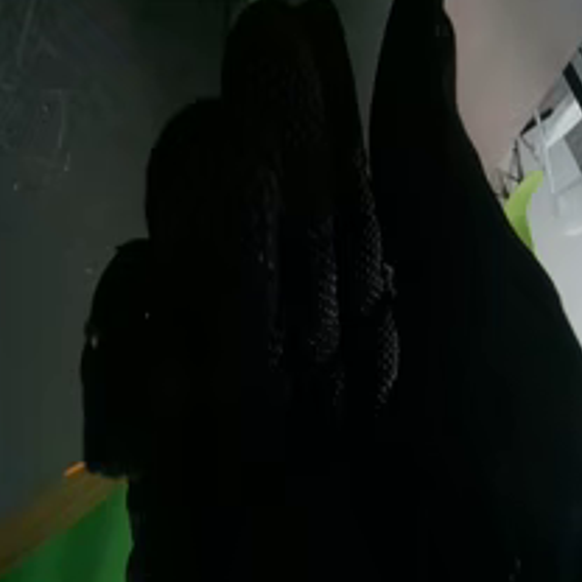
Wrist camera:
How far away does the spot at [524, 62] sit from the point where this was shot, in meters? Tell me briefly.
About 0.280 m from the camera.

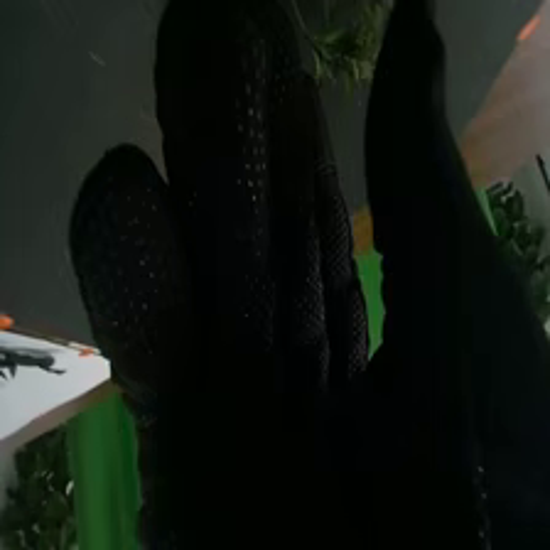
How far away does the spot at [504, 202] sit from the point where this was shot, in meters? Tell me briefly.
About 2.328 m from the camera.

